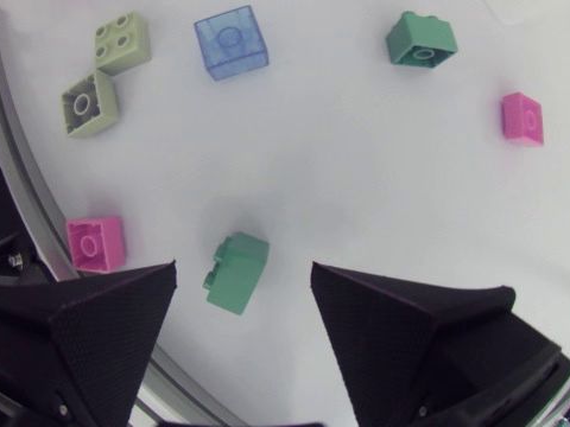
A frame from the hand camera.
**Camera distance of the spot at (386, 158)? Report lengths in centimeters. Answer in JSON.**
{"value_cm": 14.4}

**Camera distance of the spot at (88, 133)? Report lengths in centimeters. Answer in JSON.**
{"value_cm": 12.9}

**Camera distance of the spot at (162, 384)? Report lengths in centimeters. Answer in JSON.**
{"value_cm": 13.9}

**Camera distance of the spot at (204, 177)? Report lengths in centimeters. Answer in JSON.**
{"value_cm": 14.4}

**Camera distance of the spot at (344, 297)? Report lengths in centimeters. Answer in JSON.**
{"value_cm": 8.6}

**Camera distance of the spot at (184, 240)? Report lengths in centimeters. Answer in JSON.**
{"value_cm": 15.0}

